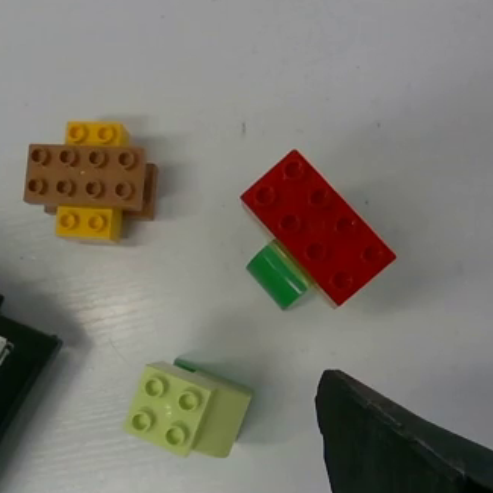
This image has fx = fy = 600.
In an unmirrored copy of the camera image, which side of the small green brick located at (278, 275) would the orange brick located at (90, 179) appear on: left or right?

left

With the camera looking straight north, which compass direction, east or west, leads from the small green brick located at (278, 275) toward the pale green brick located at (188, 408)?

west

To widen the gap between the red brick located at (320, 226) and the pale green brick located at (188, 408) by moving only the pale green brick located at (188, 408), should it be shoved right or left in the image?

left

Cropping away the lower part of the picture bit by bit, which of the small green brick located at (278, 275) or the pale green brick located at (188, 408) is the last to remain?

the small green brick

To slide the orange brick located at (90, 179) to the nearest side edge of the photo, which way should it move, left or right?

left

